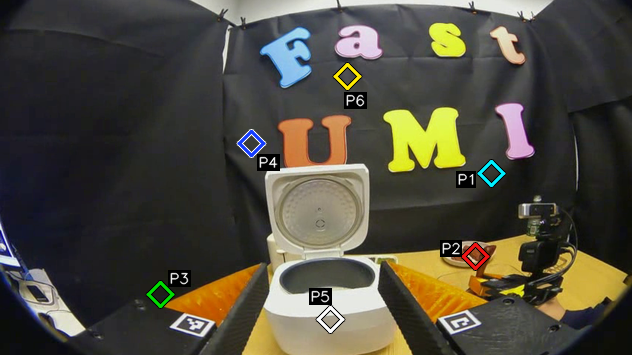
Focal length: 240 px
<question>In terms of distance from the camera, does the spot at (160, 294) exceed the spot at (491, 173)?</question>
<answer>Nope.</answer>
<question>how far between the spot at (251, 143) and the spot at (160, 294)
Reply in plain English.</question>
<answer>The estimated distance from the spot at (160, 294) to the spot at (251, 143) is 84.0 centimetres.</answer>
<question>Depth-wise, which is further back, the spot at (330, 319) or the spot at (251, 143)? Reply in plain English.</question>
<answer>Between the spot at (330, 319) and the spot at (251, 143), the one lying at greater depth is the spot at (251, 143).</answer>
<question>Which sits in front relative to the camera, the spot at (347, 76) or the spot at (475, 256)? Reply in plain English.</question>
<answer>Of the spot at (347, 76) and the spot at (475, 256), the lower depth value goes to the spot at (475, 256).</answer>
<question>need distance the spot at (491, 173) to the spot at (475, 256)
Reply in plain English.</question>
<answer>The actual distance between the spot at (491, 173) and the spot at (475, 256) is close to 43.4 centimetres.</answer>
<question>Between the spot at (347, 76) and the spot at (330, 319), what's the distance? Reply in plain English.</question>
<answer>Straight-line distance, the spot at (347, 76) to the spot at (330, 319): 102.1 centimetres.</answer>
